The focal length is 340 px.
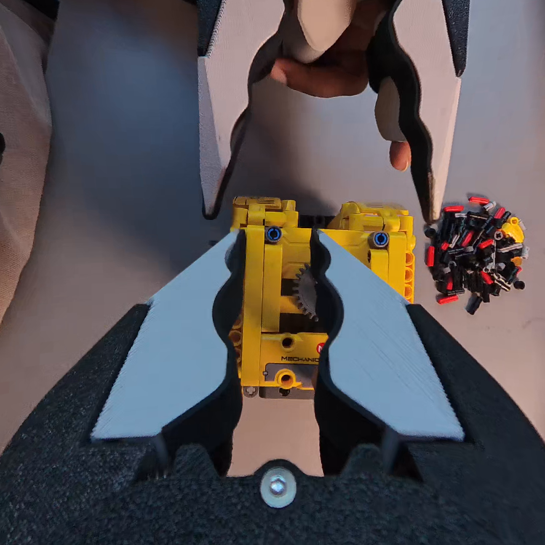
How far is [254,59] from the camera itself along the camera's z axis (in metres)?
0.139

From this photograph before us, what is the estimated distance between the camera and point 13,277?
0.230 metres

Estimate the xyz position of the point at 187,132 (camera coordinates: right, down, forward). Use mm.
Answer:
(-63, -106, 257)

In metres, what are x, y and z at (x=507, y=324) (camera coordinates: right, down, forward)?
(0.198, 0.044, 0.279)

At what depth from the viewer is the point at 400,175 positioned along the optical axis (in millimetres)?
274

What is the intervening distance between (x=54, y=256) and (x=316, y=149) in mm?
209

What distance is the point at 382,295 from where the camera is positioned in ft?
0.319

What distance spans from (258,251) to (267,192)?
125mm

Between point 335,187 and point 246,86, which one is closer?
point 246,86

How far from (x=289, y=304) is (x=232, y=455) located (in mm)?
155

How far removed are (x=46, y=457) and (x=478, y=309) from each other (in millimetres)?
302

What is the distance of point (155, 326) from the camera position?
88mm

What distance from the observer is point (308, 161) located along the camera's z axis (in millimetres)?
266

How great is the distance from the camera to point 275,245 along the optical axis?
148 millimetres

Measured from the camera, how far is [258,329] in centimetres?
15.0

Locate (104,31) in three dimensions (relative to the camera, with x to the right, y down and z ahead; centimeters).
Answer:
(-12.4, -17.9, 25.3)

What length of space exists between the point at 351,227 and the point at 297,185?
4.48 inches

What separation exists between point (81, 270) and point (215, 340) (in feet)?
0.664

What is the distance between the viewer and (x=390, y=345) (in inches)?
3.19
